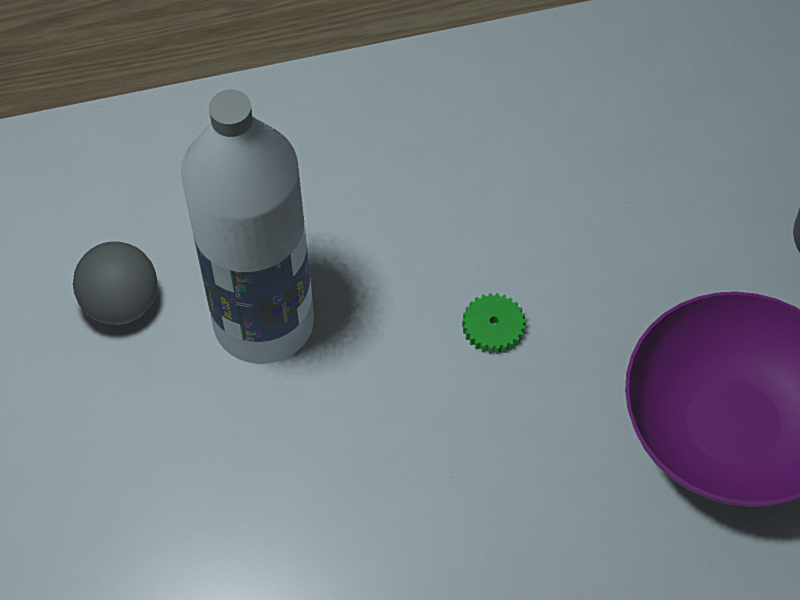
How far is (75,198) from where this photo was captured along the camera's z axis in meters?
1.530

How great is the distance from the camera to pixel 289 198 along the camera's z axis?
1.259 metres

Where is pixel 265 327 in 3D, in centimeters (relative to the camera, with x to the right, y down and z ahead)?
(-11.1, 2.3, 139.0)

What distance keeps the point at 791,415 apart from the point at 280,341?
0.432 m

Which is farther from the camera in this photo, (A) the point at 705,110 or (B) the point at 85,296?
(A) the point at 705,110

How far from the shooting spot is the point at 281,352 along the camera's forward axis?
4.709ft

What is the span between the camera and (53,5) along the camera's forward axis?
8.144ft

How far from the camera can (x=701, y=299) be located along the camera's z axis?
4.632 ft

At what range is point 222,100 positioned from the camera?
1.199m

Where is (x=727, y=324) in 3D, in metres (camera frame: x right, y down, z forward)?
(0.277, 0.021, 1.431)

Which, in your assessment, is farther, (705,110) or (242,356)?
(705,110)

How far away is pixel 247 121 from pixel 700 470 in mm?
481

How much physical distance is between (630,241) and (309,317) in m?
0.297

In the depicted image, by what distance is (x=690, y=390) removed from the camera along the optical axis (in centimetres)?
142.5

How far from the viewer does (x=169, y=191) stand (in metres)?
1.533

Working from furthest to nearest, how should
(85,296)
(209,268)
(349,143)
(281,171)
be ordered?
1. (349,143)
2. (85,296)
3. (209,268)
4. (281,171)

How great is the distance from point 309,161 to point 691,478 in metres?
0.455
